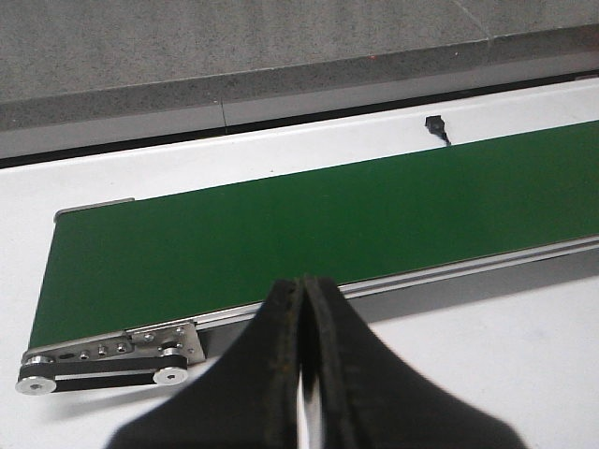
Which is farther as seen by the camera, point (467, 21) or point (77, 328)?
point (467, 21)

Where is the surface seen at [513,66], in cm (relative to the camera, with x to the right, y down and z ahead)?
(30.5, -19.6, 66.3)

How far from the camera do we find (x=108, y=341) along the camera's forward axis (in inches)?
14.19

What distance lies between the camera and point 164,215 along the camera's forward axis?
450mm

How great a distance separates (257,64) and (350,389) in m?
0.57

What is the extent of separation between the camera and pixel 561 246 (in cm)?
40.7

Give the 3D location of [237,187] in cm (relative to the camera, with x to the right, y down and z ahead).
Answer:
(-6.5, -1.7, 47.3)

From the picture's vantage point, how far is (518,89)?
696 mm

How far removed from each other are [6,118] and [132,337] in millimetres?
376

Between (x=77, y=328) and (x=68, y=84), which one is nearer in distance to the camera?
(x=77, y=328)

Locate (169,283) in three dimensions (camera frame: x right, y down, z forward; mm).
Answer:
(-112, 69, 395)

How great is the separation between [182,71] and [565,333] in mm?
512

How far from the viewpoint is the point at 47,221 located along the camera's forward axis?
546 millimetres

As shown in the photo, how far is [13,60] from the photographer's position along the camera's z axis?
62.8 cm

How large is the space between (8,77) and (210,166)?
0.28 m

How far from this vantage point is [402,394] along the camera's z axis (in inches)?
2.60

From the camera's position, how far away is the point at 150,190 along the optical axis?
0.58m

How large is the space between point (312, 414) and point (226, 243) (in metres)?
0.34

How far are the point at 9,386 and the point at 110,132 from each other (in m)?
0.33

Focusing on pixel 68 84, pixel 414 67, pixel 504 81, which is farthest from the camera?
pixel 504 81

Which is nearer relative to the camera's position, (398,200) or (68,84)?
(398,200)

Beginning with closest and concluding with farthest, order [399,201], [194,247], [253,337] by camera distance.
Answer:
[253,337], [194,247], [399,201]

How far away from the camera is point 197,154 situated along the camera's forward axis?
0.62 m
